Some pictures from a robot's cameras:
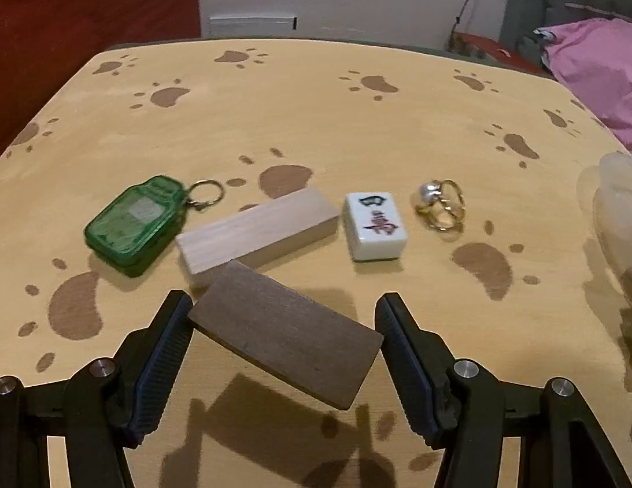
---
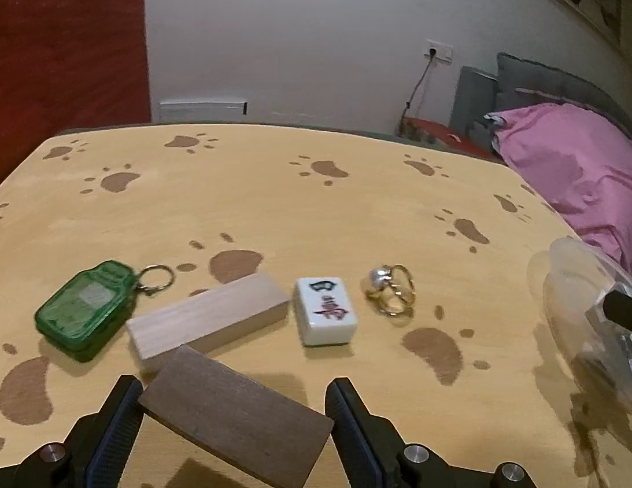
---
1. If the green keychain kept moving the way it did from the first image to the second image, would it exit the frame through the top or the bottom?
The bottom.
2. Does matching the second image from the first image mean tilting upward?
Yes.
